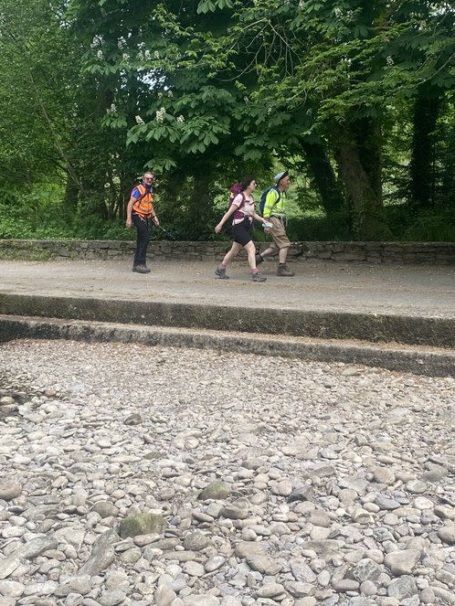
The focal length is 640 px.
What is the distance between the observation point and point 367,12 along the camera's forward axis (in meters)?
11.8

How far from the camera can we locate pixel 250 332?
24.2 ft

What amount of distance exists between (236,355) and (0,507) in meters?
3.79

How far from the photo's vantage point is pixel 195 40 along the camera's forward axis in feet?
41.1

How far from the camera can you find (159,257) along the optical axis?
15330mm

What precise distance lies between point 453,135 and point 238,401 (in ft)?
39.5

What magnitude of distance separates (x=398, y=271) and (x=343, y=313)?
232 inches

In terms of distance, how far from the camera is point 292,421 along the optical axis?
194 inches

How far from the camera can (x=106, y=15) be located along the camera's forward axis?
13.5m

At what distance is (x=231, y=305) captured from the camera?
7.57m

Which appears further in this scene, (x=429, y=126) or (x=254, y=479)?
(x=429, y=126)

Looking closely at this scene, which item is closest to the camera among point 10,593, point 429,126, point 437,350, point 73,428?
point 10,593

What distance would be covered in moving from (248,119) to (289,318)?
680 centimetres

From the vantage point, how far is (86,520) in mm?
3469

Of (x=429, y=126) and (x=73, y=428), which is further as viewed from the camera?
(x=429, y=126)

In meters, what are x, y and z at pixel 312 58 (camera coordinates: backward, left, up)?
(-11.36, -1.51, 4.38)

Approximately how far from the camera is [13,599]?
9.14 feet

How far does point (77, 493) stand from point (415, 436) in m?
2.35

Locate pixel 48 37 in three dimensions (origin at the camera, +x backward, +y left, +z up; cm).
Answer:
(-1629, 471, 701)

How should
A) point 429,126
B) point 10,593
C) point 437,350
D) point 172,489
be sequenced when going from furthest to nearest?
point 429,126, point 437,350, point 172,489, point 10,593

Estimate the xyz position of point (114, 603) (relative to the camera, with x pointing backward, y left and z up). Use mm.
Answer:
(-2737, 478, -1259)

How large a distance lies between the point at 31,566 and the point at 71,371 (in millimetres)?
3864

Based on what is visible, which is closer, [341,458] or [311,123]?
[341,458]
